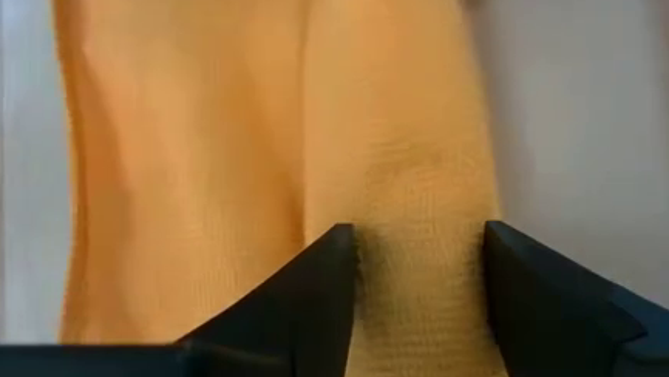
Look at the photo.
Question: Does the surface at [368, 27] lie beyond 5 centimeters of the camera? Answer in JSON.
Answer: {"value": true}

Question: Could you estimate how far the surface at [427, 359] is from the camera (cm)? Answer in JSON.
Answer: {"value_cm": 10.1}

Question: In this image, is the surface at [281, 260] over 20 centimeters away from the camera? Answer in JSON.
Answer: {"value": false}

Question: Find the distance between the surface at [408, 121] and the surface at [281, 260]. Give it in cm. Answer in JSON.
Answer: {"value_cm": 5.4}

